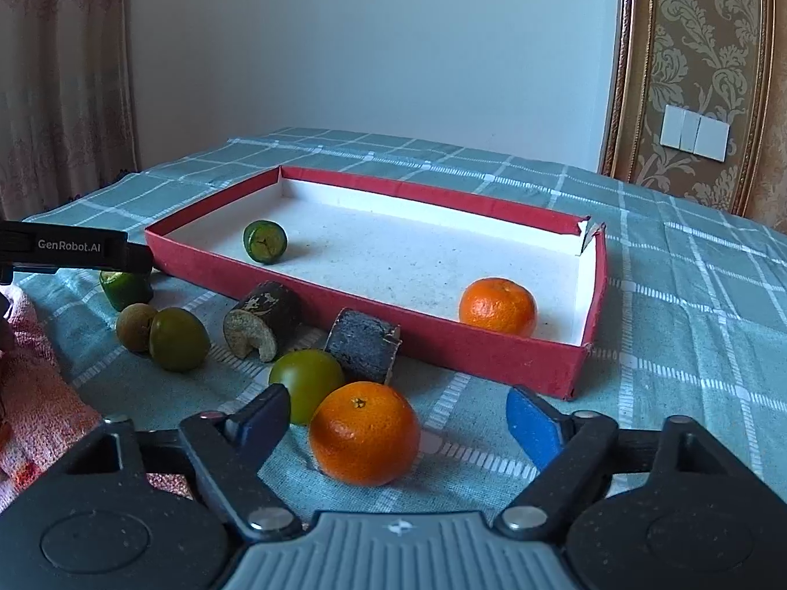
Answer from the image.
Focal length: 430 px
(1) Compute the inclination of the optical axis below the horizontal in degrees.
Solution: 32°
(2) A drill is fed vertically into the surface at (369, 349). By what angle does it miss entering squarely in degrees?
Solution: 34°
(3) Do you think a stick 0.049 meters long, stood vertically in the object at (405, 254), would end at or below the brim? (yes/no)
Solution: No
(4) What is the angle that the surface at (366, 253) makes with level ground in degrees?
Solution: 1°
